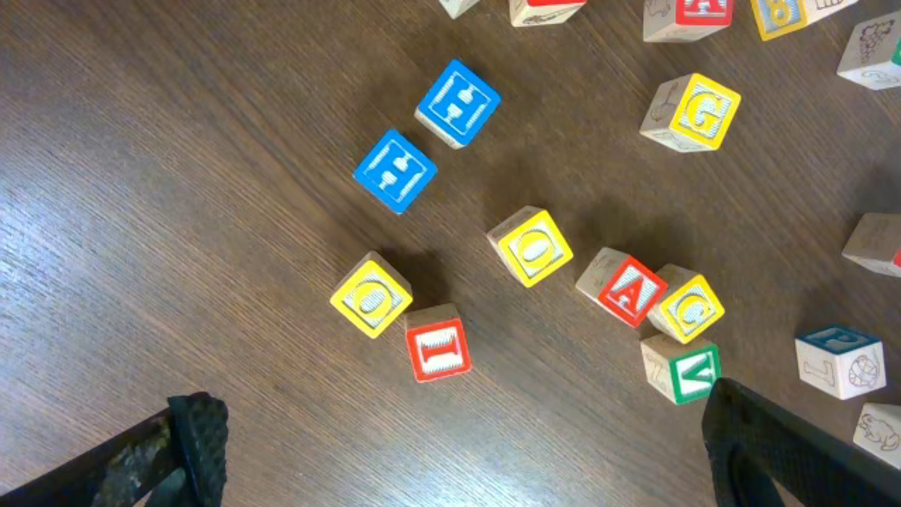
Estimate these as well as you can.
the red-lettered cube at [437, 337] sideways distance from gripper: 0.3 inches to the left
range to the red-lettered cube at [437, 337]: 9.3 inches
the block at [373, 295] lateral position vs fingertips: 1.5 inches to the left
the block at [373, 295] depth estimate: 9.0 inches
